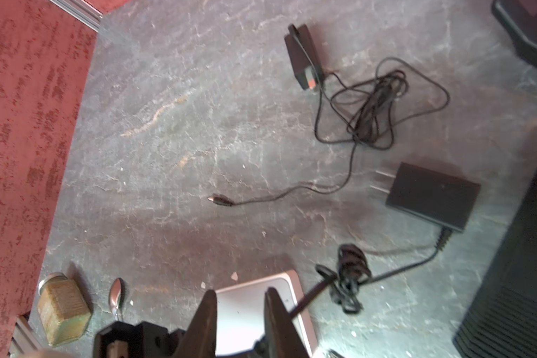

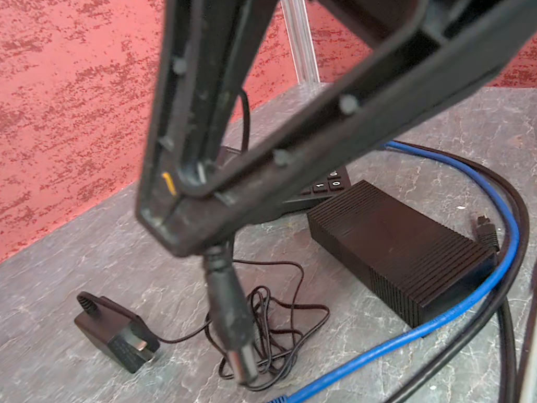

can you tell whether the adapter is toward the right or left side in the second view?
Left
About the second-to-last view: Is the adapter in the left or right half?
Right
